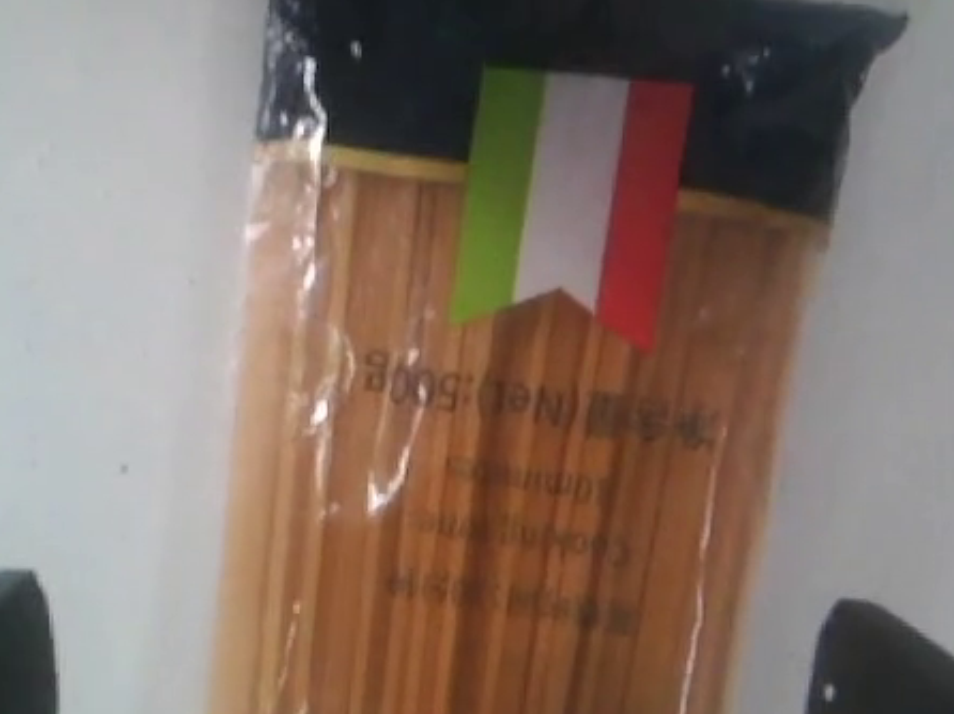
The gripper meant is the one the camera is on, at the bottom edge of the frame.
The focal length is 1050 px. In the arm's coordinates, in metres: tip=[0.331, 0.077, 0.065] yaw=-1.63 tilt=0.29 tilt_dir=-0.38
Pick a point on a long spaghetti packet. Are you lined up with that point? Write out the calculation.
Long spaghetti packet: pixel (544, 206)
Where the gripper would land: (423, 625)
Gap right in the image ≈ 0.016 m
Gap up in the image ≈ 0.061 m
Image right, in the arm's axes = (cos(yaw), sin(yaw)) = (cos(-1.63), sin(-1.63)) = (-0.059, -0.998)
Image up, in the arm's axes = (-sin(yaw), cos(yaw)) = (0.998, -0.059)
Move = gap right × image right + gap up × image up = 0.016 × (-0.059, -0.998) + 0.061 × (0.998, -0.059) = (0.060, -0.020) m
Goal = tip + move = (0.331, 0.077) + (0.060, -0.020) = (0.391, 0.057) m
Distance to move = √(0.060² + (-0.020)²) = 0.063 m
Lined up (within 0.02 m)? 0.063 ≥ 0.02, so no
